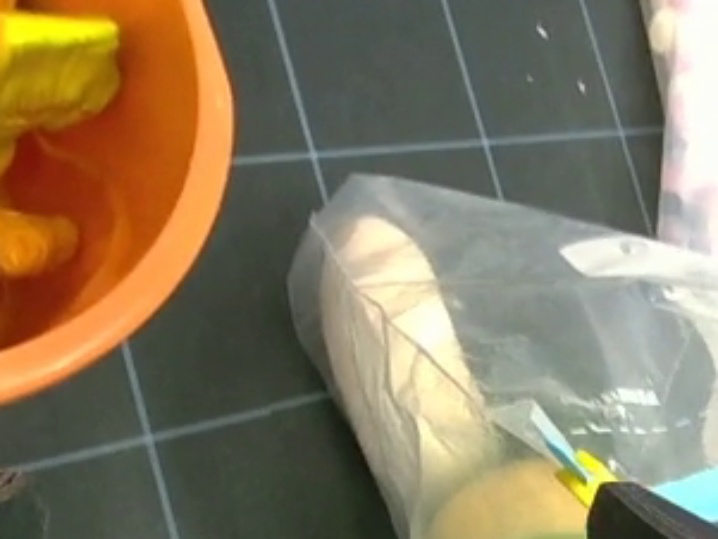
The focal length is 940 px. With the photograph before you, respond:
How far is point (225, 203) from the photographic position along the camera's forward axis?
0.41 metres

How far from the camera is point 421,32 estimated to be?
49.3cm

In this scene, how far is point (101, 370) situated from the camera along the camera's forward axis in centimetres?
35.5

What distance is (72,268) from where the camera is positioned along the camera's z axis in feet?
0.84

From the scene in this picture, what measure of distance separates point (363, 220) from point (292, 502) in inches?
4.67

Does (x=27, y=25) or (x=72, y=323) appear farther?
(x=27, y=25)

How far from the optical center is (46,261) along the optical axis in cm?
25.3

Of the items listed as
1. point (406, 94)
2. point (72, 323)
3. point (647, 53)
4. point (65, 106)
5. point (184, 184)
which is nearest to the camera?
point (72, 323)

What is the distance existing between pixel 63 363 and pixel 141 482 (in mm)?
181

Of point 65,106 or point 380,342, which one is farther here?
point 380,342

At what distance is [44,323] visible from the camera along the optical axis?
0.838 ft

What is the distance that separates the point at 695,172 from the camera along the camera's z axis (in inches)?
20.65

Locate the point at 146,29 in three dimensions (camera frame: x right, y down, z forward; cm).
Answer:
(-5.1, -5.7, 23.1)

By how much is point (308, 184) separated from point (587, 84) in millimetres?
204

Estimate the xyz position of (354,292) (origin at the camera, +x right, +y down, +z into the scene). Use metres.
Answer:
(-0.002, 0.009, 0.335)

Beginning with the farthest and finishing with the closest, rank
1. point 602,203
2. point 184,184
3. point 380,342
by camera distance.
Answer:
point 602,203, point 380,342, point 184,184

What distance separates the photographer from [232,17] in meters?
0.44

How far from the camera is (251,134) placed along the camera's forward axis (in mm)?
422

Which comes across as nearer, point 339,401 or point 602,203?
point 339,401

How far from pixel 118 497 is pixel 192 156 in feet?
0.59

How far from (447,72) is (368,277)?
7.68 inches

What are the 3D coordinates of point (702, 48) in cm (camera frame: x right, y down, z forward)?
(20.0, -12.7, 56.7)

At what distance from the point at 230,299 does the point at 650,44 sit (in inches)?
12.91
